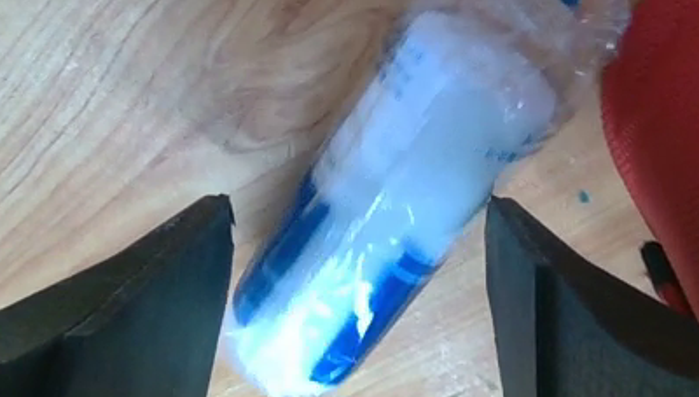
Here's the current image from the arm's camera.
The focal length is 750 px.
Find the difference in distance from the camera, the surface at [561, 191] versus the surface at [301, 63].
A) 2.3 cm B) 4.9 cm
A)

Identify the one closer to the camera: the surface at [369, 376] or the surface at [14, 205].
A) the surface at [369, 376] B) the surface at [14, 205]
B)

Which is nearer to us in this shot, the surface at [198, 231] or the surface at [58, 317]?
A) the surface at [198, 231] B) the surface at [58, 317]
B)

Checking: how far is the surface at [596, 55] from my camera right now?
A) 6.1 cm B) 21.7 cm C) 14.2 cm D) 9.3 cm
C)

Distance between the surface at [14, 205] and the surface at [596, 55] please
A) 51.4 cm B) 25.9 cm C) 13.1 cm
C)

